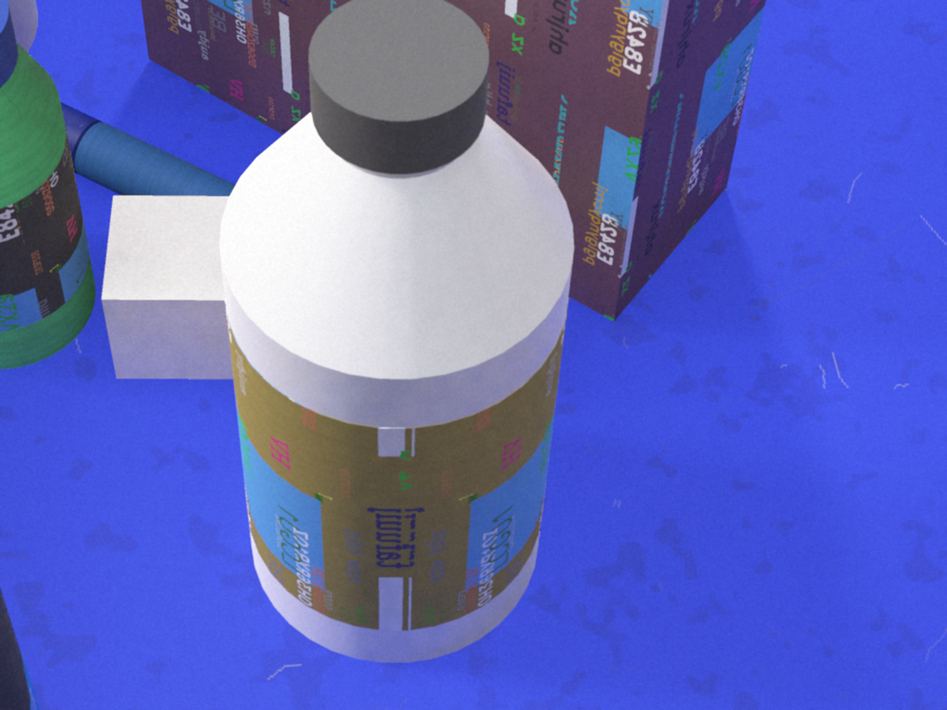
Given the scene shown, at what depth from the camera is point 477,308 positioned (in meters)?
0.348

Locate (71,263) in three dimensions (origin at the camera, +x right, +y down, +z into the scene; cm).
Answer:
(-9.4, -2.2, 46.6)

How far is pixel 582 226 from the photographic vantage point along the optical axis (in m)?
0.473

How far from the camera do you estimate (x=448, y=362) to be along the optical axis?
0.349 metres

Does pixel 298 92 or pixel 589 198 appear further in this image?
pixel 298 92

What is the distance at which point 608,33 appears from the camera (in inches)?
16.58

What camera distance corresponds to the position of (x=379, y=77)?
327mm

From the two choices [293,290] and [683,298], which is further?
[683,298]

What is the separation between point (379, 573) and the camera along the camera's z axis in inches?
15.90

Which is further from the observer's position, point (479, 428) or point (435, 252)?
point (479, 428)

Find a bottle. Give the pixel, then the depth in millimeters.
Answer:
(396, 341), 346 millimeters

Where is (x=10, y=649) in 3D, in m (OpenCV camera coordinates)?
(-0.058, 0.037, 0.249)

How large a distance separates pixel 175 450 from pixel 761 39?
0.206m

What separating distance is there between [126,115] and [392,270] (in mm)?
208

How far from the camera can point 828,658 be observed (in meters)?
0.440

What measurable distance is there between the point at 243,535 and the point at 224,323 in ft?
0.162

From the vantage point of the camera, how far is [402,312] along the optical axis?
0.344 m

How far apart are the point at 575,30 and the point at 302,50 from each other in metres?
0.093
